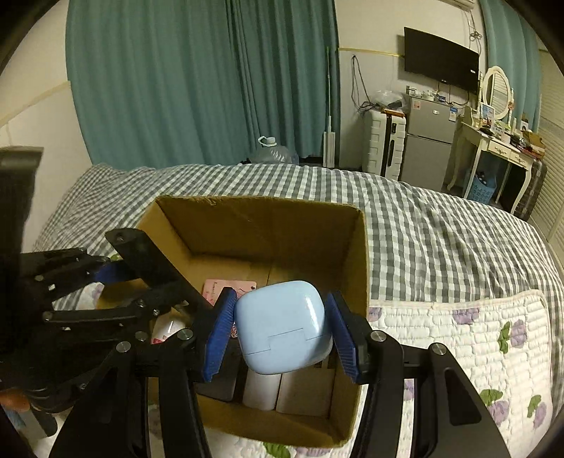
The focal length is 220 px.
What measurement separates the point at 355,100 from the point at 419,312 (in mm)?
1898

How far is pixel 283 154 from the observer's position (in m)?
1.460

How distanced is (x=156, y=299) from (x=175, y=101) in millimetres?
1394

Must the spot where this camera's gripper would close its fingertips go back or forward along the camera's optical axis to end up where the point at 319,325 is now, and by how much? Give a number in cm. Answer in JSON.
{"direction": "back", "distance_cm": 3.1}

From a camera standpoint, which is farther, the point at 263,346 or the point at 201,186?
the point at 201,186

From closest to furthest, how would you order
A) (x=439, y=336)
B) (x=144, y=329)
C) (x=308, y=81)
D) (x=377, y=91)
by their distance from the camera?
(x=144, y=329) → (x=439, y=336) → (x=377, y=91) → (x=308, y=81)

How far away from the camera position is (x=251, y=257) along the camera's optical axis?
0.271 metres

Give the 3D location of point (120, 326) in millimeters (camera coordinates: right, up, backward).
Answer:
(-83, -47, -82)

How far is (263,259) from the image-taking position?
0.271 meters

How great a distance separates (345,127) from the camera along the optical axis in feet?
5.716

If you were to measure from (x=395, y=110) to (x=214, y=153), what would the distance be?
1.399 meters

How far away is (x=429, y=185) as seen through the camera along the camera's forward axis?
1434mm

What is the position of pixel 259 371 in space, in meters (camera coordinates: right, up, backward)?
(-0.011, -0.067, -0.093)

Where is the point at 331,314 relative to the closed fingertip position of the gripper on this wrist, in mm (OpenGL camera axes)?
(23, -2, 30)

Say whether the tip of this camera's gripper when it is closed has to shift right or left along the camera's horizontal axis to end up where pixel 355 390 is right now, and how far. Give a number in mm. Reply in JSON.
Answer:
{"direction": "right", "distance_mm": 43}

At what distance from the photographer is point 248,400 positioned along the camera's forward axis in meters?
0.155

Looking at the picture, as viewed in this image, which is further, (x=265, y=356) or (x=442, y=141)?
(x=442, y=141)

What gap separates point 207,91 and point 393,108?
1.362 meters

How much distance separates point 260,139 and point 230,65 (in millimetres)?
885

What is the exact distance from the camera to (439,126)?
112.0 cm

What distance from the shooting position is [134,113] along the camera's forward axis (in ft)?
2.678

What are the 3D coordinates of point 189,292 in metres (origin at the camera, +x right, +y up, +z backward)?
(-0.068, -0.042, -0.148)

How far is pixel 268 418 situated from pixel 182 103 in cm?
152.9

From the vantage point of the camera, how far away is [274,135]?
2.028 metres

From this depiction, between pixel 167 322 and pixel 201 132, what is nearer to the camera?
pixel 167 322

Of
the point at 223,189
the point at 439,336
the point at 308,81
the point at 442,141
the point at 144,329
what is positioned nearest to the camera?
the point at 144,329

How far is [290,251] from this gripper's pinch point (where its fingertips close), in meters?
0.119
